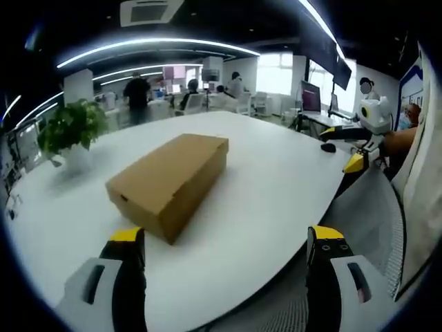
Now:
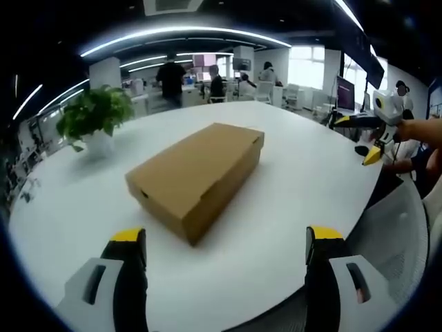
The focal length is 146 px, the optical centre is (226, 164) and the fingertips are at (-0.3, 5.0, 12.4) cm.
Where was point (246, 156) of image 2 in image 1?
[212, 160]
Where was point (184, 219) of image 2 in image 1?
[160, 215]
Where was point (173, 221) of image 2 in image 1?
[150, 222]
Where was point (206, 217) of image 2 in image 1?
[180, 217]
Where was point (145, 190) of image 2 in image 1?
[124, 194]
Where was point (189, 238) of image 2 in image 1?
[167, 237]
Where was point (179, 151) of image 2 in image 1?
[153, 159]
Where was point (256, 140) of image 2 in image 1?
[220, 146]
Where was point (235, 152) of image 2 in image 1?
[202, 157]
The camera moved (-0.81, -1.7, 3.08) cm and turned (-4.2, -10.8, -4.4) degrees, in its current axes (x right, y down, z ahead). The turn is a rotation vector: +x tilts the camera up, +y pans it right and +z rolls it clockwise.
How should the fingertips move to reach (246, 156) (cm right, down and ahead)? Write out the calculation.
Match in image 1: (212, 160)
Lens distortion: small
Without the rotation = (212, 160) rotated by (4.2, 10.8, 4.4) degrees = (240, 149)
Parallax in y = 149 - 156 = -7 px, too small to triangulate
Depth by eye ≈ 28.9 cm
Right of the camera = (x - centre x) · depth / focal length = (246 - 226) · 28.9 / 146 = 4.0 cm
Down from the camera = (y - centre y) · depth / focal length = (156 - 164) · 28.9 / 146 = -1.6 cm
From the fingertips = (right, down, depth) - fingertips = (4.0, -1.6, 28.9) - (-0.3, 5.0, 12.4) = (4.3, -6.6, 16.5) cm
Between the fingers? no
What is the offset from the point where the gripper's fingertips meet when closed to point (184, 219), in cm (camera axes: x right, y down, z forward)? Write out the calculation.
Match in image 1: (160, 215)
Lens distortion: large, but it mostly cancels out here
Without the rotation = (160, 215) rotated by (4.2, 10.8, 4.4) degrees = (189, 197)
Parallax in y = 197 - 219 = -22 px
Pixels from centre = 197 - 164 = 33 px
Depth = (focal length · move down - pixels from centre · move ahead) / parallax = (146 · (-1.7) - 33 · 3.08) / (-22) = (-248.2 - 101.64) / (-22) = -349.84 / (-22) = 15.9 cm
Right of the camera ≈ -4.9 cm
Down from the camera ≈ 6.4 cm
From the fingertips = (right, down, depth) - fingertips = (-4.9, 6.4, 15.9) - (-0.3, 5.0, 12.4) = (-4.6, 1.4, 3.5) cm
Between the fingers? no
